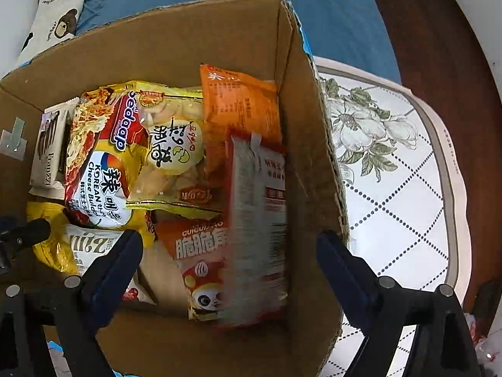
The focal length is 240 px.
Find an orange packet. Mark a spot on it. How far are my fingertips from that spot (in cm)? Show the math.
Where the fingertips would meet: at (229, 231), depth: about 12.9 cm
Orange packet: at (237, 100), depth: about 18.3 cm
Forward = object depth - fingertip depth = 18.3 - 12.9 = 5.4 cm
Right of the fingertips: about 0.7 cm
Down from the fingertips: about -8.7 cm
Straight-line distance = sqrt(forward^2 + right^2 + down^2) = sqrt(5.4^2 + 0.7^2 + (-8.7)^2) = 10.3 cm
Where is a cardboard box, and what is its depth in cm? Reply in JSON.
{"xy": [252, 35], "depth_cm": 16.6}
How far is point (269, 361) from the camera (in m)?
0.119
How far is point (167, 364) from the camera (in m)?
0.116
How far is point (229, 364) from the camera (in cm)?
11.8
